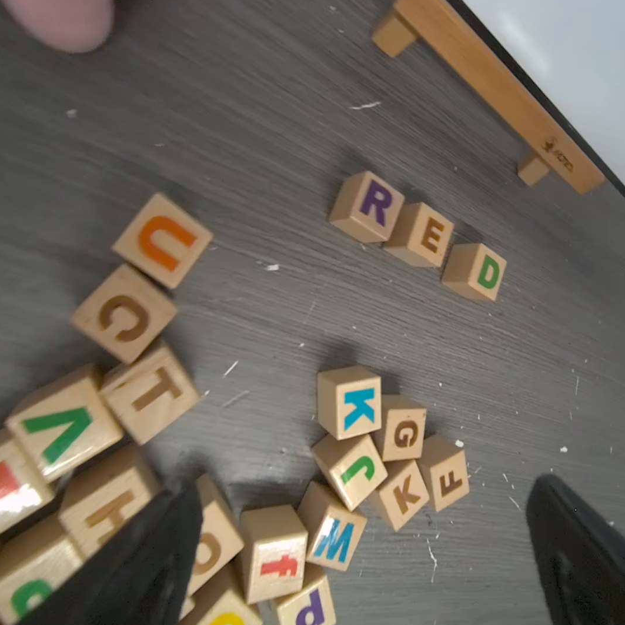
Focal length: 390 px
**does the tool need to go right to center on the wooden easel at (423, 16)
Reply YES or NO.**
YES.

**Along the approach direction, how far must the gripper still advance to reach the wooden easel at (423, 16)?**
192 mm.

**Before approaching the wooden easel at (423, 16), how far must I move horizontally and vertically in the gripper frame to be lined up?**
Right: 37 mm, then up: 110 mm.

